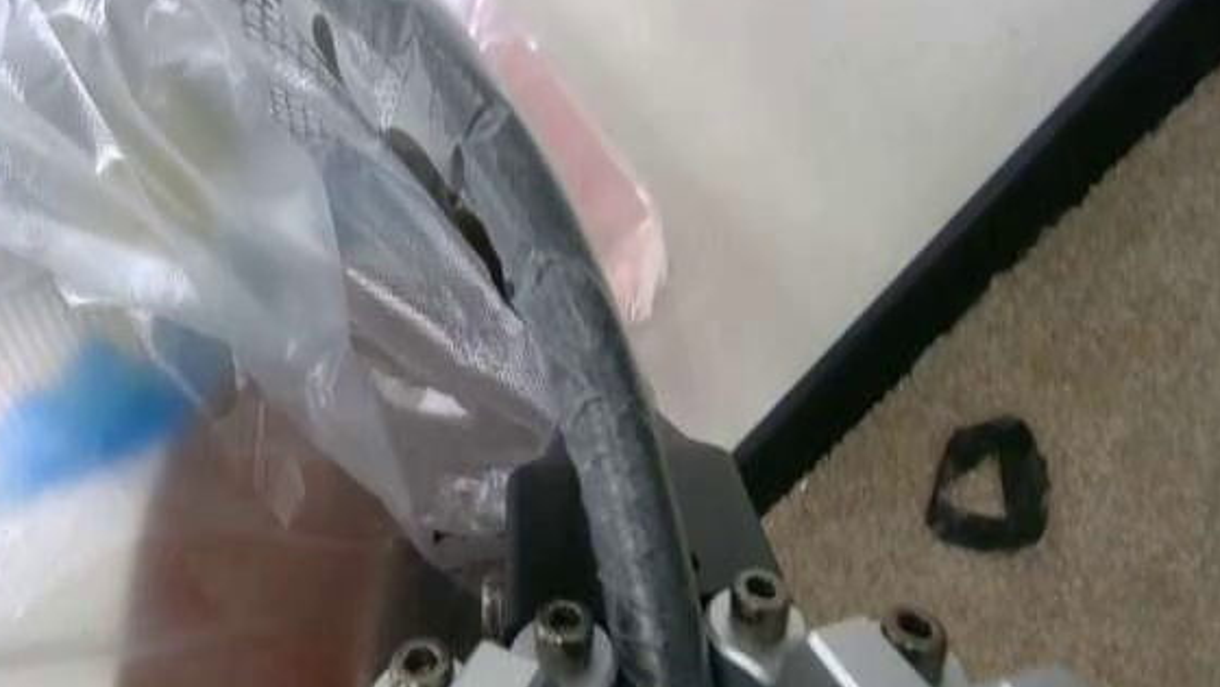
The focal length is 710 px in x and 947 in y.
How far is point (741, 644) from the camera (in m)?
0.091
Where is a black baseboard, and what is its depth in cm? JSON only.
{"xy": [1173, 49], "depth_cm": 38.4}
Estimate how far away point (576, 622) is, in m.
0.093
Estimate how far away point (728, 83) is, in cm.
37.5
